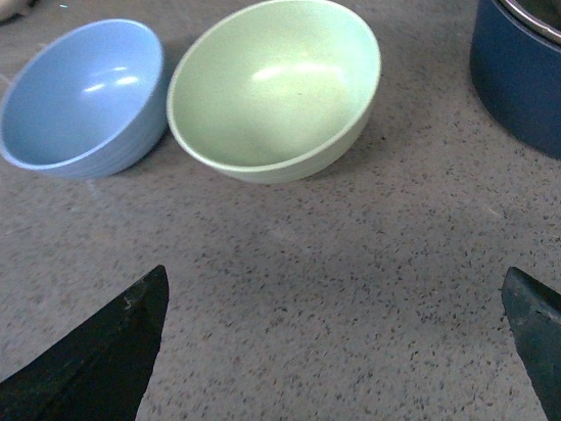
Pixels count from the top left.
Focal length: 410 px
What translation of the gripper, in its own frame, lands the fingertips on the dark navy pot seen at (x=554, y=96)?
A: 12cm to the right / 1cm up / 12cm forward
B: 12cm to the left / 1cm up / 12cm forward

A

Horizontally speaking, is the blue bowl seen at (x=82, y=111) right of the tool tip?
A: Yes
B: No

B

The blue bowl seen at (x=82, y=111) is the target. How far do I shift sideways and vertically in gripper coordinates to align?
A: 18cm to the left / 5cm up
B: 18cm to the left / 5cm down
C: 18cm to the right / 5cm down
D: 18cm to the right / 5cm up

B

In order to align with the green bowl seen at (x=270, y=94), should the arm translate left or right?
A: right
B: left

B

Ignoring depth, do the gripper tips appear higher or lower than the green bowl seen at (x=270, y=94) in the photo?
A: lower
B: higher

A

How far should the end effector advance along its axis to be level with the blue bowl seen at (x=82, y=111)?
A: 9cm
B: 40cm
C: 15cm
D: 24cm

D

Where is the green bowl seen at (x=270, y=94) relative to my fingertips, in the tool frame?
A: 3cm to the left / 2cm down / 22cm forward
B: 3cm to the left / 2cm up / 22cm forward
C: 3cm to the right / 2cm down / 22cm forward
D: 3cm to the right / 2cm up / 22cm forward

A

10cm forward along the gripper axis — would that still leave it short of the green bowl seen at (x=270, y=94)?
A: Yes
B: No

A

